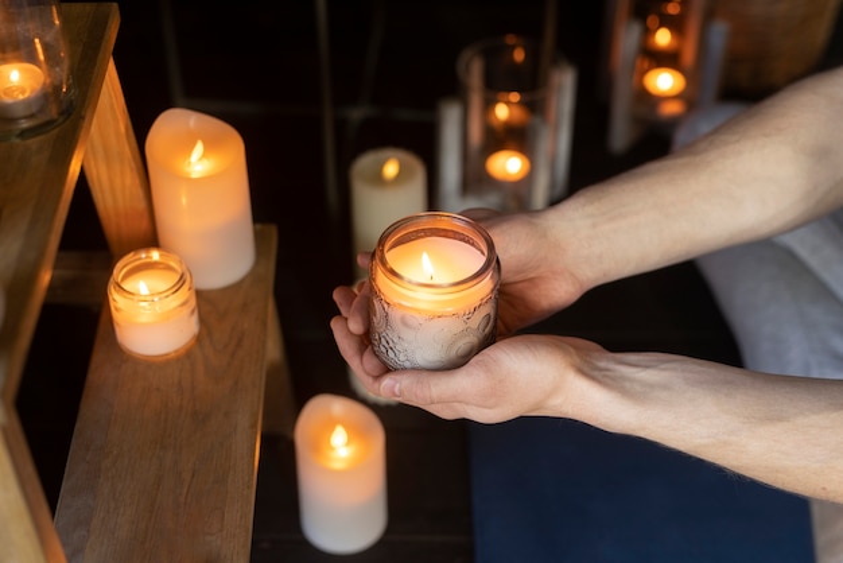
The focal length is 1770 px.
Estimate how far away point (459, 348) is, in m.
1.122
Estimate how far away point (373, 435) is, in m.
1.351
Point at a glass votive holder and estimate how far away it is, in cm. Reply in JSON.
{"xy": [511, 124], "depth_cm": 166.2}
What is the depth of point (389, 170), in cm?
151.8
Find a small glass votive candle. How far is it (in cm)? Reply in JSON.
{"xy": [432, 291], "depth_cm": 108.4}
